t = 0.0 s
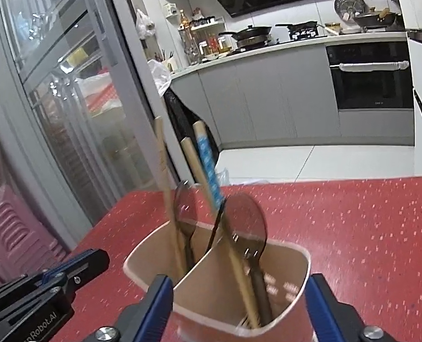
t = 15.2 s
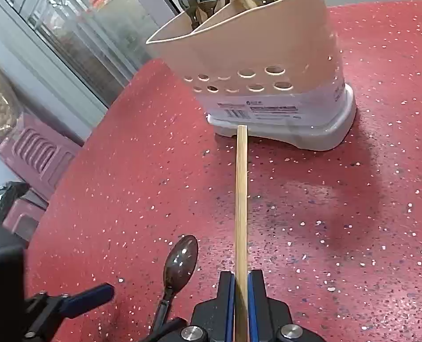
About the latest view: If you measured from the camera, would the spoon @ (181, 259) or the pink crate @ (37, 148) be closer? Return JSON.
{"answer": "spoon"}
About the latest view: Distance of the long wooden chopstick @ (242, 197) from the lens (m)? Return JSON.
{"answer_m": 0.13}
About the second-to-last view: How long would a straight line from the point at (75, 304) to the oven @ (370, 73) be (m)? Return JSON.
{"answer_m": 1.79}
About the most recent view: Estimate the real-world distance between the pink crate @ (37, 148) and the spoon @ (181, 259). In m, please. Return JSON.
{"answer_m": 1.42}
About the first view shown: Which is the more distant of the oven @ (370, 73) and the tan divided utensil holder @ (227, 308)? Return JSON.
{"answer": "oven"}
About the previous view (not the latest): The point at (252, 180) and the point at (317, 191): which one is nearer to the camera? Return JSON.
{"answer": "point at (317, 191)"}
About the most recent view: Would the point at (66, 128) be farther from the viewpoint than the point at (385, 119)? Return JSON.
{"answer": true}
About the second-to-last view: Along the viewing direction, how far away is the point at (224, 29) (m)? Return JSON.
{"answer_m": 2.27}
